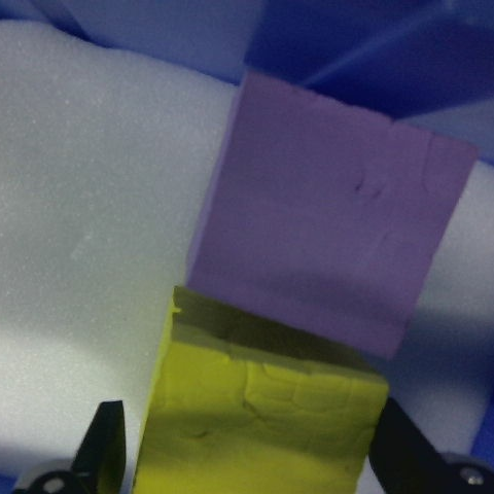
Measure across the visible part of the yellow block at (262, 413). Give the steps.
Real span ~ 6.2 cm
Edges: (154, 390), (371, 436)
Span in pixels = sqrt((371 - 154)**2 + (436 - 390)**2) = 222 px
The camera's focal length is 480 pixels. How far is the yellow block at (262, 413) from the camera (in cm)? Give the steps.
Depth = focal length * real span / span in pixels = 480 * 6.2 / 222 = 13.4 cm
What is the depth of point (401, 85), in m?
0.108
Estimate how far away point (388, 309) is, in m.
0.124
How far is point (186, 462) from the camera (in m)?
0.132
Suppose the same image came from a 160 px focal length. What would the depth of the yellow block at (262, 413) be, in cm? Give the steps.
Depth = focal length * real span / span in pixels = 160 * 6.2 / 222 = 4.5 cm
